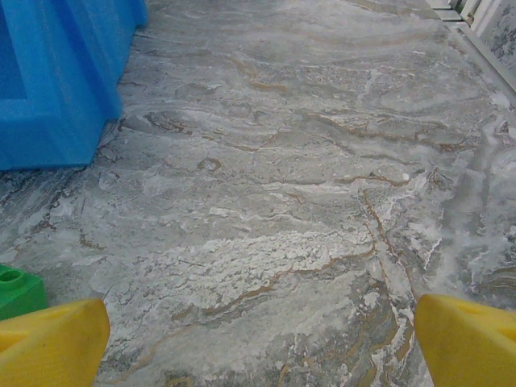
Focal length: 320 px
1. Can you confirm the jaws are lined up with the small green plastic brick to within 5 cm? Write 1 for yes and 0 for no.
0
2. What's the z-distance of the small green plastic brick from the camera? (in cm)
roughly 13.0 cm
